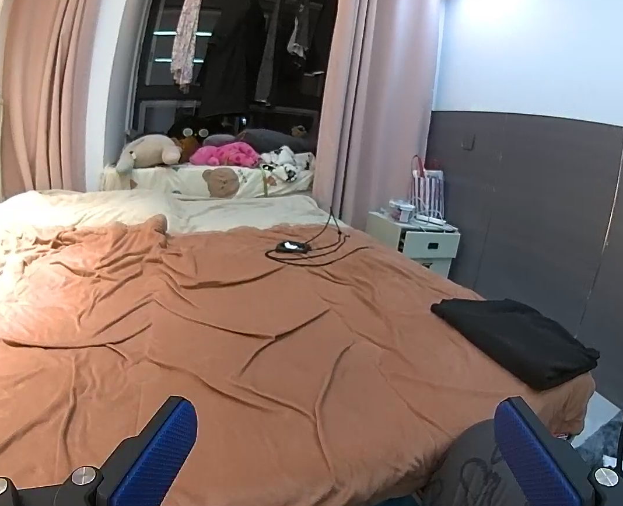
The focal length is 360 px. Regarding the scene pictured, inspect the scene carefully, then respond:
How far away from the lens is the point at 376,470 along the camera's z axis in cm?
35.6

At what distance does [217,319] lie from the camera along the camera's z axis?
0.69 metres

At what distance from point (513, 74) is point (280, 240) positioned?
1.64m

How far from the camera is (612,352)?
3.611 feet

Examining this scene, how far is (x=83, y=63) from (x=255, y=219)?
4.331 feet

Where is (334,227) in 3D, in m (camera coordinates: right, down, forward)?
(0.091, -0.101, 1.448)

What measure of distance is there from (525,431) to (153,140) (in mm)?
2071

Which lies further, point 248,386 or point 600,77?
point 600,77

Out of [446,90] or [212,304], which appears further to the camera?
[446,90]

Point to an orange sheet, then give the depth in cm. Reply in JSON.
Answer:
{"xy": [222, 344], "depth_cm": 60.9}

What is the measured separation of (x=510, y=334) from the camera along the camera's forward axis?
0.62 metres

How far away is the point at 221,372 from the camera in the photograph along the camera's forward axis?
0.53 m

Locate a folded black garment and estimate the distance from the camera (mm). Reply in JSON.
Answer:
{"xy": [517, 341], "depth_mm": 596}

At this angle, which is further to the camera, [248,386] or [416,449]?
[248,386]

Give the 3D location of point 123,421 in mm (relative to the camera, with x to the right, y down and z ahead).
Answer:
(-268, 224, 416)

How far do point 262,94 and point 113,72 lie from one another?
949mm

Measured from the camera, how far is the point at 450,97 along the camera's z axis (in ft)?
6.90

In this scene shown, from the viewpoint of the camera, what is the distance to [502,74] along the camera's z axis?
1717 millimetres

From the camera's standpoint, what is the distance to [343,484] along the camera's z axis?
0.34 meters
